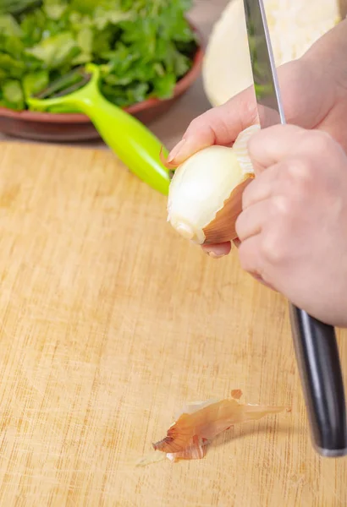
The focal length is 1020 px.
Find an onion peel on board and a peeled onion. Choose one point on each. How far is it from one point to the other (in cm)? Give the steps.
Onion peel on board: at (207, 425), depth ~ 56.4 cm
Peeled onion: at (211, 192), depth ~ 55.1 cm
Difference in the image plane ~ 12.9 cm
Depth difference = 56.4 - 55.1 = 1.3 cm
Straight-line distance = sqrt(difference in the image plane**2 + depth difference**2) = sqrt(12.9**2 + 1.3**2) = 13.0 cm
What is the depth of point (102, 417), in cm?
56.8
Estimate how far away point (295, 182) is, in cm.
47.4
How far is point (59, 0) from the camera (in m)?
0.766
